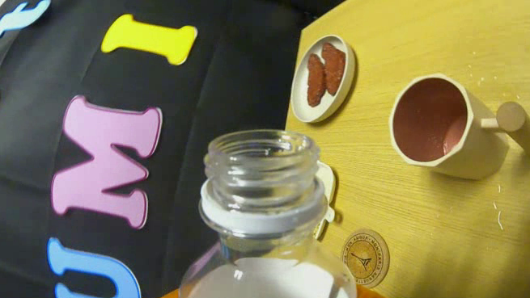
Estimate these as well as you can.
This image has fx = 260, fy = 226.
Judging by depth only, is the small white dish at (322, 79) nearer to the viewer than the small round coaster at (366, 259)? Nope.
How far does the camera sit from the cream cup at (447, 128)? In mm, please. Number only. 221
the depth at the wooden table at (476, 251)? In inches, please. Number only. 7.2
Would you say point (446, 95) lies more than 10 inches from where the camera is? Nope.
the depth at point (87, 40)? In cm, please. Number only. 65.7
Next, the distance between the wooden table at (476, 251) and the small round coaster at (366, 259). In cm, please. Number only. 16.5
